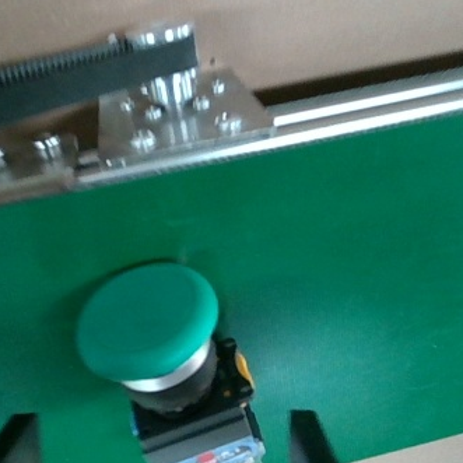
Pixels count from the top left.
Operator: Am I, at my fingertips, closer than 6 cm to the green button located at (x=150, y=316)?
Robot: Yes
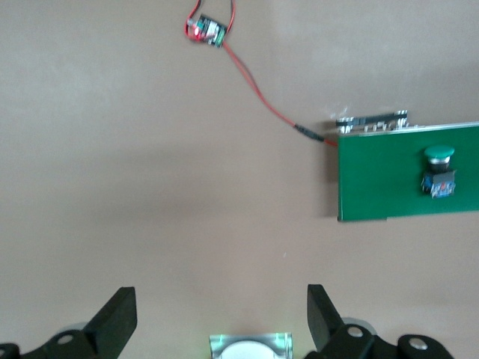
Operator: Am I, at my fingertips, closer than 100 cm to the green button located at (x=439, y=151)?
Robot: Yes
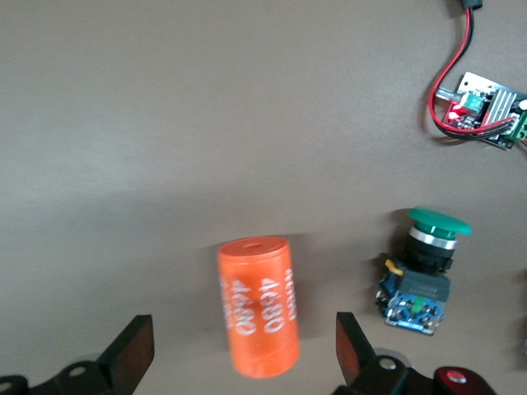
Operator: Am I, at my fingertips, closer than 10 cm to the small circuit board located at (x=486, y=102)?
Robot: No
